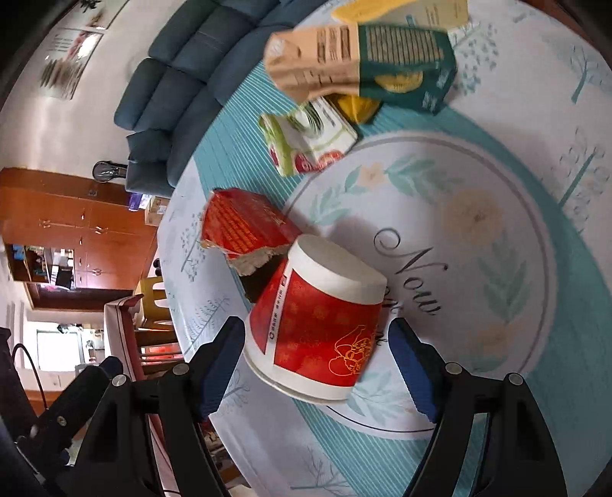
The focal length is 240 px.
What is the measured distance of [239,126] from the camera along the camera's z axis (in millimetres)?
249

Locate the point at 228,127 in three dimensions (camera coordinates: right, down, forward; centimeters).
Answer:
(-11.4, -17.7, 26.4)

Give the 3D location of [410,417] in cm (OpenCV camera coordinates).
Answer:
(6.2, 10.2, 11.9)

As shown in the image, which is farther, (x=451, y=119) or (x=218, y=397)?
(x=451, y=119)

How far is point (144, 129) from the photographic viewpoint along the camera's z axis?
1.233m

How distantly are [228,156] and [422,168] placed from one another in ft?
0.732

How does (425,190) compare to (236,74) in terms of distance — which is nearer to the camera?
(425,190)

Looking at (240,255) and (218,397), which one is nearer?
(218,397)

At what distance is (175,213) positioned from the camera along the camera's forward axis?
0.329m

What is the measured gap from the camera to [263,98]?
0.762ft

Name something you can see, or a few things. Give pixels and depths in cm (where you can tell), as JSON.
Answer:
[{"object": "tan-and-green box", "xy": [363, 63]}, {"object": "white-and-green wrapper", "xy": [310, 143], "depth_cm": 16.9}]

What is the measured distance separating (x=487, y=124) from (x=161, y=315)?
1.684 m

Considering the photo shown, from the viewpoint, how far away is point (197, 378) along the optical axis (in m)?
0.070

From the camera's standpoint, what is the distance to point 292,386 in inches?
4.64

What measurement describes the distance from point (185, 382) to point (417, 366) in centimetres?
8.9

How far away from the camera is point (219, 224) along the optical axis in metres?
0.155

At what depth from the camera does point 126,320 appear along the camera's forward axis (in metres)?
0.876

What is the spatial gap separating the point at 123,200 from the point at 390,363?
2608 millimetres
